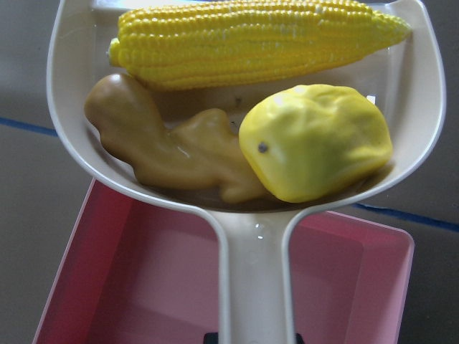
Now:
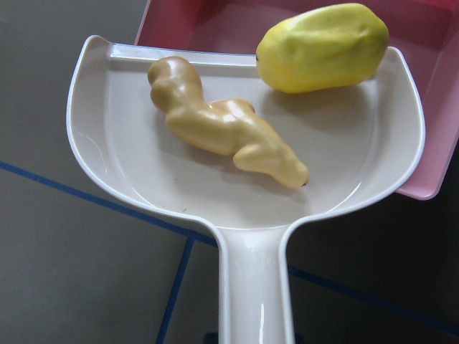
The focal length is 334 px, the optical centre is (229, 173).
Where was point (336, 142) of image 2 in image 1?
out of view
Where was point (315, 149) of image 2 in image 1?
out of view
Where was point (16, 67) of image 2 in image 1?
out of view
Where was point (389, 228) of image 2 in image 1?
out of view
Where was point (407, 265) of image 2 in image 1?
out of view
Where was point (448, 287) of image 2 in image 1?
out of view
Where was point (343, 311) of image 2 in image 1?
out of view
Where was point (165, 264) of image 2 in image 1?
out of view
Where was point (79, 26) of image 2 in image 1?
out of view
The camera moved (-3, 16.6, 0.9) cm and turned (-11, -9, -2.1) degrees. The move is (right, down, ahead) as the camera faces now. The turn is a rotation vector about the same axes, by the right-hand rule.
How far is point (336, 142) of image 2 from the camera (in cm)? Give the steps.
In image 1: out of view, so can't triangulate
Depth ≈ 23.6 cm
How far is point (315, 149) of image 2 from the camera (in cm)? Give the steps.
In image 1: out of view, so can't triangulate
Depth ≈ 23.5 cm
